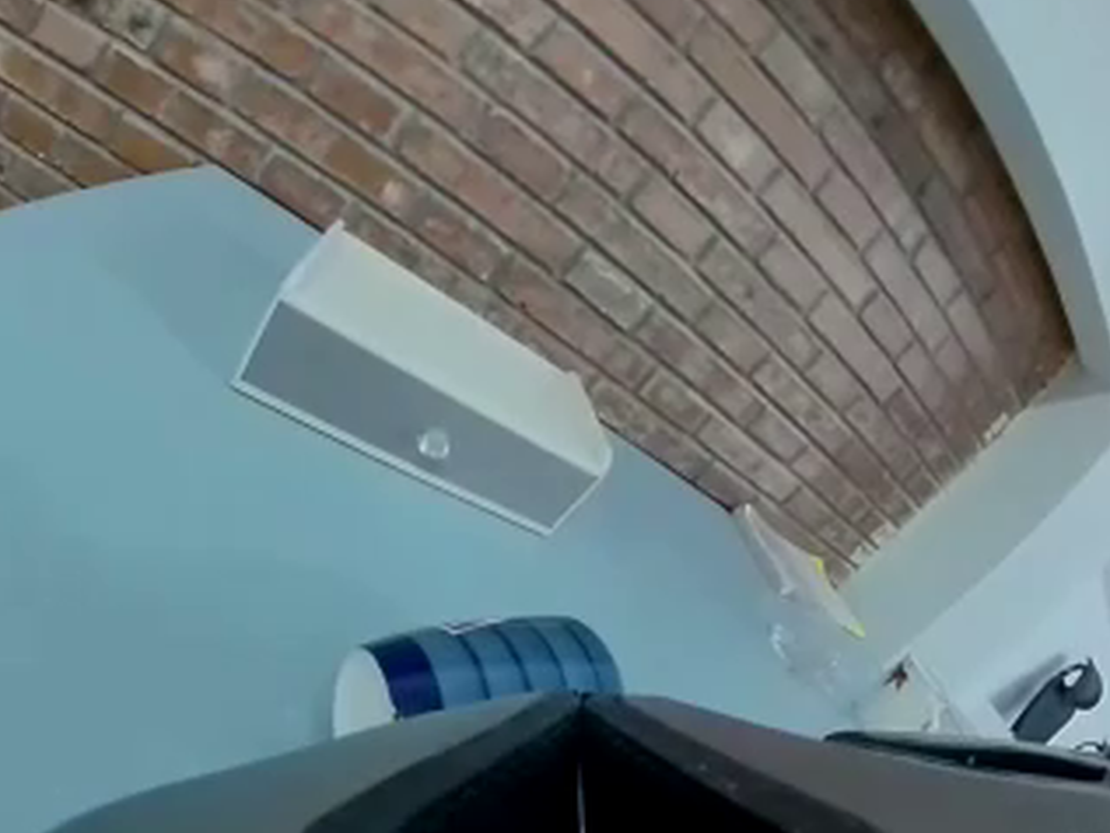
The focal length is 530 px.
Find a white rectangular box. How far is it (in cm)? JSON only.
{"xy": [358, 351], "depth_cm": 28.3}
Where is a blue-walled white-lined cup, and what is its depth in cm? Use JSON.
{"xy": [428, 670], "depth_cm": 15.9}
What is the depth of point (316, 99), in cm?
47.1
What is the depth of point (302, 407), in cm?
29.4
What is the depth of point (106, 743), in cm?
12.1
